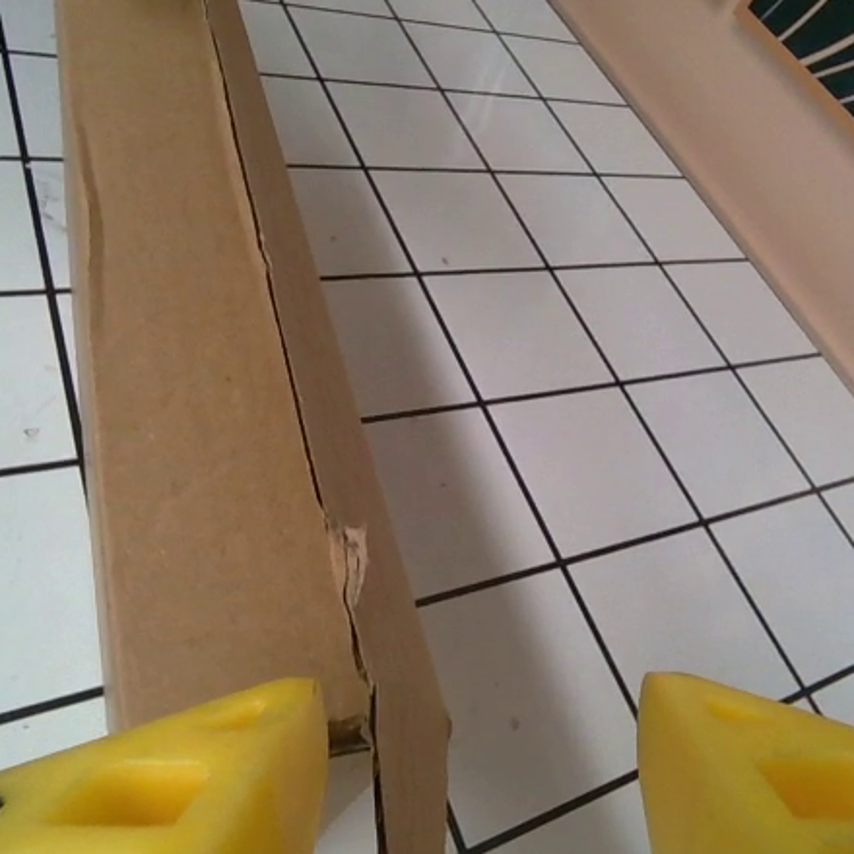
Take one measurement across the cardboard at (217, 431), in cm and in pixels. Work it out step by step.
True size ≈ 6.0 cm
Opposite edges: (88, 467), (350, 395)
Size in pixels = sqrt((350 - 88)^2 + (467 - 395)^2) = 272 px
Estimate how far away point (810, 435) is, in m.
0.508
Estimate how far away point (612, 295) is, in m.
0.524
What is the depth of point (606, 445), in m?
0.439
